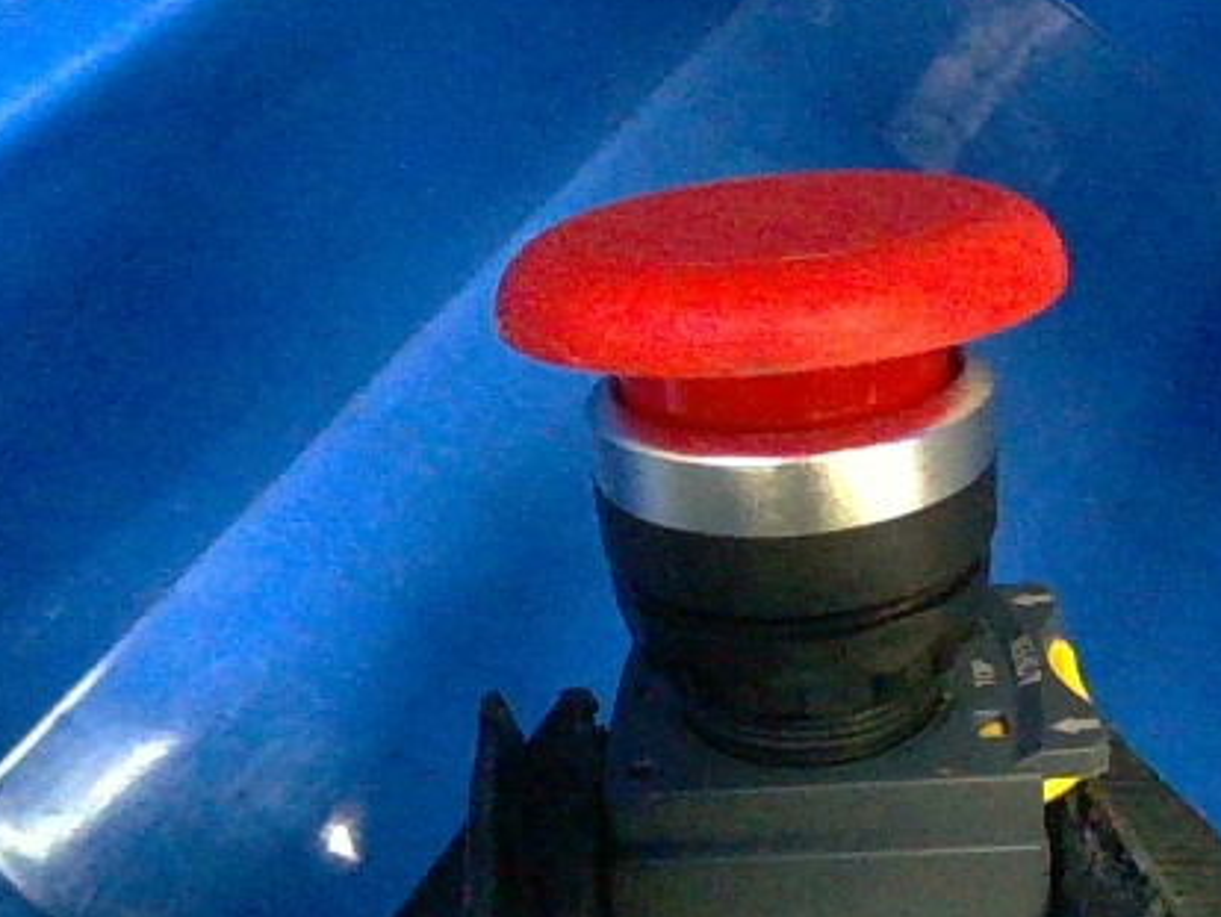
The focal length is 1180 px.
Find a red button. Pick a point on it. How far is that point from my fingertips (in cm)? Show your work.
Where the fingertips would meet: at (827, 729), depth ≈ 10.0 cm
Red button: at (771, 302), depth ≈ 6.6 cm
Forward = object depth - fingertip depth = 6.6 - 10.0 = -3.4 cm
Right of the fingertips ≈ -0.6 cm
Down from the fingertips ≈ -3.2 cm
Straight-line distance = sqrt(forward^2 + right^2 + down^2) = sqrt((-3.4)^2 + (-0.6)^2 + (-3.2)^2) = 4.7 cm
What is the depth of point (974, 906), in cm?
8.2
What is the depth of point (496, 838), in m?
0.07
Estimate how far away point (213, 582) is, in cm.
25.3
